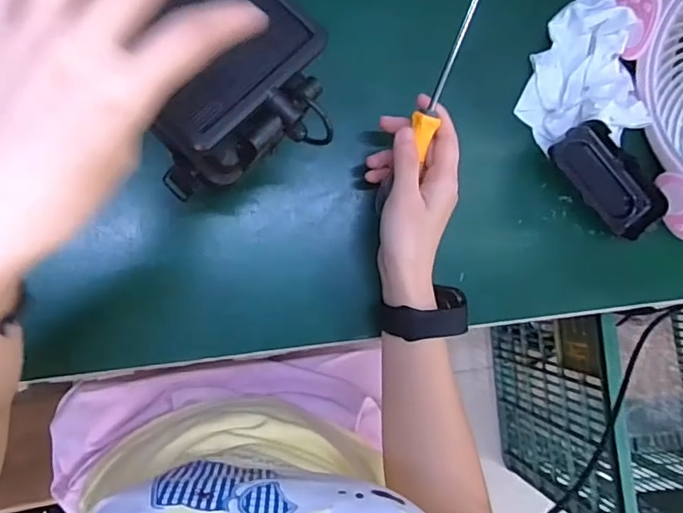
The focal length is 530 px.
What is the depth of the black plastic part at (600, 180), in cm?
48.1
